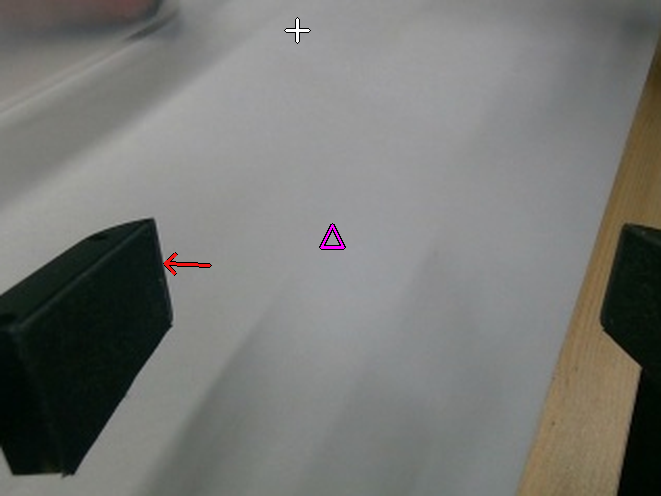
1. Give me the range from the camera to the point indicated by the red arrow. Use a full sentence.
Judging by eye, the point indicated by the red arrow is 14.7 cm from the camera.
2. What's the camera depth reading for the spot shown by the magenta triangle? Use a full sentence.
The spot shown by the magenta triangle lies at roughly 15.8 cm from the camera.
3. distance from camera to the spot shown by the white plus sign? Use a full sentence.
From the lens, the spot shown by the white plus sign is about 22.5 cm away.
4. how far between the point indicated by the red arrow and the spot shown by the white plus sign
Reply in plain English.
Straight-line distance, the point indicated by the red arrow to the spot shown by the white plus sign: 14.2 cm.
